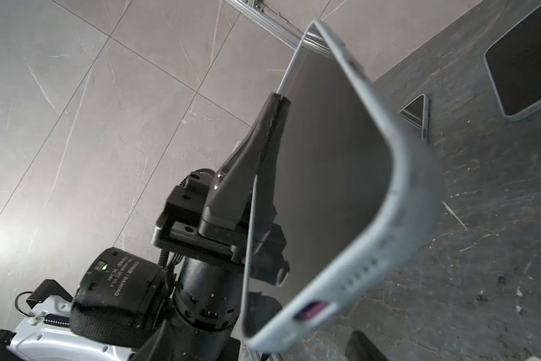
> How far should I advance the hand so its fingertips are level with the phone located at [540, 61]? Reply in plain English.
The along-axis distance from the fingertips to the phone located at [540, 61] works out to 255mm.
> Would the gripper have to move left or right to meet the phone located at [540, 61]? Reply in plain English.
The phone located at [540, 61] is positioned to the gripper's right.
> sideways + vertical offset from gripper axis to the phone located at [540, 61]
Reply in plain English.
The sideways and vertical offset from the gripper's axis to the phone located at [540, 61] is 321mm right and 86mm up.
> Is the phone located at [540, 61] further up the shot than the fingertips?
Yes.
